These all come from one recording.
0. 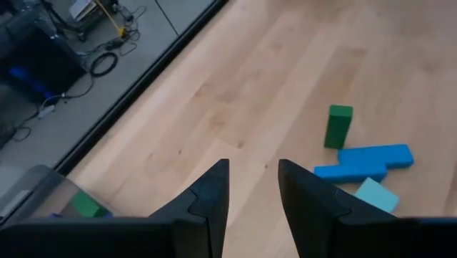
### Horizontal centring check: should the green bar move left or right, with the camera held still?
left

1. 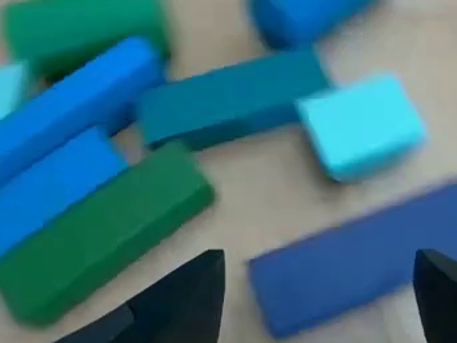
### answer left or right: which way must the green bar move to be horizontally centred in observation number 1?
right

